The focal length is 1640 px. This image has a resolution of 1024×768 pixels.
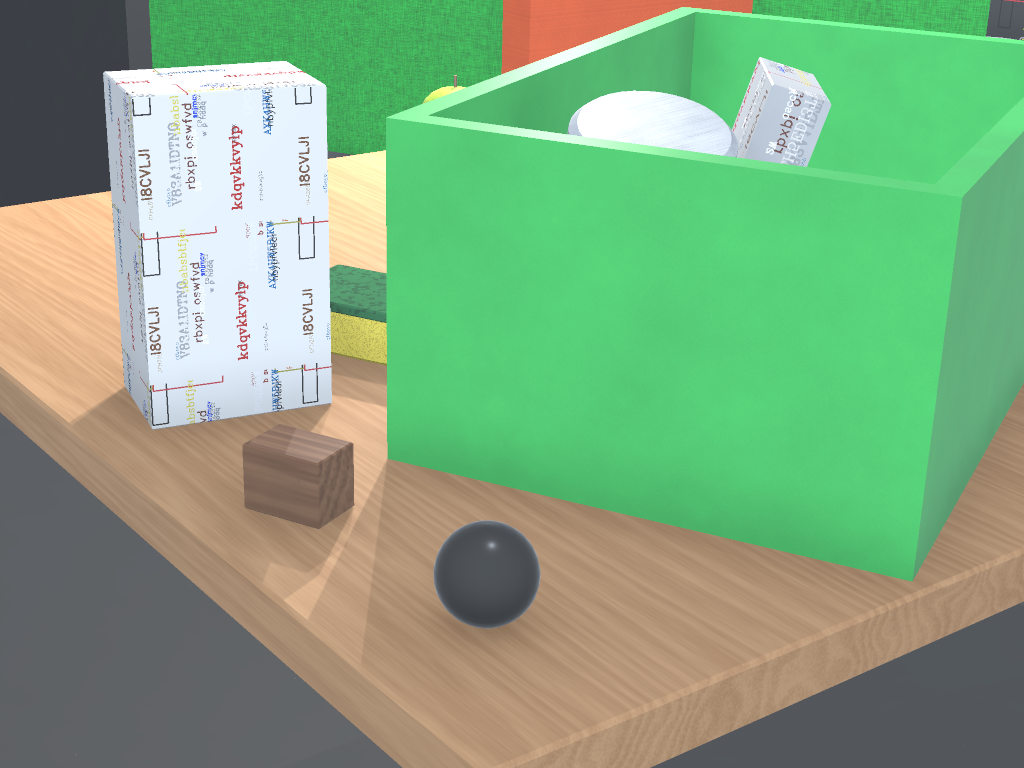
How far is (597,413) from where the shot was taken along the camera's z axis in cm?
74.7

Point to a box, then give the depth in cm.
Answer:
(221, 239), 81.4 cm

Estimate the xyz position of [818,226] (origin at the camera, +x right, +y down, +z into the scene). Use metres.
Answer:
(0.125, -0.064, 0.672)

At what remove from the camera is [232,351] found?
0.838 m

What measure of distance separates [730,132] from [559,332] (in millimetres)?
154

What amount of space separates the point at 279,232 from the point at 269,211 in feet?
0.041

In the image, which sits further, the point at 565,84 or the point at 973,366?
the point at 565,84

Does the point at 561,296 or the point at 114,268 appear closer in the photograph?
the point at 561,296

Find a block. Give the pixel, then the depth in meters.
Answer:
[298,475], 0.732 meters

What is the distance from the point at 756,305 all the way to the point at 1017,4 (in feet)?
2.237

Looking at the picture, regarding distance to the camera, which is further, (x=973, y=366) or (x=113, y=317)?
(x=113, y=317)

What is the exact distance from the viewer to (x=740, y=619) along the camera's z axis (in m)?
0.671

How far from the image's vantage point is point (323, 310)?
2.792ft

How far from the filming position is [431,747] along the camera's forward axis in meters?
0.597

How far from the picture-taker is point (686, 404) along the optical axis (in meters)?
0.726

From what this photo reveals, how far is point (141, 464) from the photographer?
79.6cm

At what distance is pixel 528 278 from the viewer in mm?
740

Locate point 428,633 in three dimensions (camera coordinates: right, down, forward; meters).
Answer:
(-0.033, 0.099, 0.655)

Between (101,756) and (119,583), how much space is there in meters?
0.358
